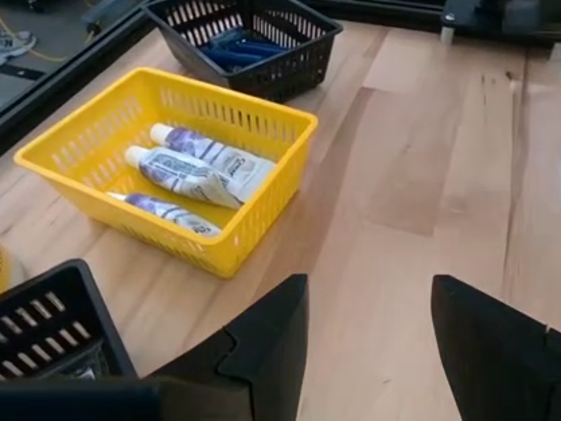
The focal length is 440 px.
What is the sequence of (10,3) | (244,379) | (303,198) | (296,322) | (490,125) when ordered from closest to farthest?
(244,379), (296,322), (303,198), (490,125), (10,3)

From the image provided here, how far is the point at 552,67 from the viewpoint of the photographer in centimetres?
37.9

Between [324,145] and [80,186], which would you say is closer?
[80,186]

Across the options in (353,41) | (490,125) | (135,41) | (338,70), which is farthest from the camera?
(135,41)

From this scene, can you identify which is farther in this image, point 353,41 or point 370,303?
point 353,41

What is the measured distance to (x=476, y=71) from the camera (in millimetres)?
386

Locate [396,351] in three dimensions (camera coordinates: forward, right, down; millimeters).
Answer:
(226, 62, 76)

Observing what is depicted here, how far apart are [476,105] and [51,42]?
2.44m

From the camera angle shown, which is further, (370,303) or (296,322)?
(370,303)

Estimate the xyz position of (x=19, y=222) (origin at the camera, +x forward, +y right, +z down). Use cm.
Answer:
(32.3, -17.9, 0.9)

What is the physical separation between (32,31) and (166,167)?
2.54 metres

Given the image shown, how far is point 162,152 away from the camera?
0.32 meters

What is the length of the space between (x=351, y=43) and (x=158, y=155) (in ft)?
0.78

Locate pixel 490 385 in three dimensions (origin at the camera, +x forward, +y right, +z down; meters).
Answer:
(0.071, 0.036, 0.030)

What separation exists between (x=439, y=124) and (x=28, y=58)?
2.37 metres

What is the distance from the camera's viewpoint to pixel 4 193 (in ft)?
1.13

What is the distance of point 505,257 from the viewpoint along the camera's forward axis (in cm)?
25.5

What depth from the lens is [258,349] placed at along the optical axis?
6.9 cm

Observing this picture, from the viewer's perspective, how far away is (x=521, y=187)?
29.0 cm

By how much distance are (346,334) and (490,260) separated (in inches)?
4.01

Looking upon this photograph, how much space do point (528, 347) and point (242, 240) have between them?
194 millimetres

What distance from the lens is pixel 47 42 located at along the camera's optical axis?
2305mm

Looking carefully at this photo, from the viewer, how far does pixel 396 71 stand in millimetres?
398
